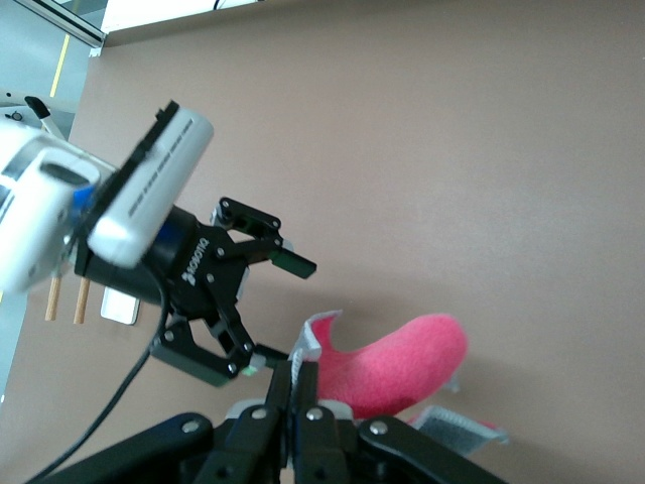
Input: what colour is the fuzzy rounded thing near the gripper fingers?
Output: pink
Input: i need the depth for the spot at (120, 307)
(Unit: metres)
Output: about 0.769m
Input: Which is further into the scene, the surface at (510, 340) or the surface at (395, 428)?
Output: the surface at (510, 340)
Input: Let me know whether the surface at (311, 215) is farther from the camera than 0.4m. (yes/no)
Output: yes
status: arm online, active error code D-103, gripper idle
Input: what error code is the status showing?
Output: the active error code is D-103.
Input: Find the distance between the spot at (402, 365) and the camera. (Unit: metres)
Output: about 0.196m
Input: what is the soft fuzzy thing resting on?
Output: the table surface
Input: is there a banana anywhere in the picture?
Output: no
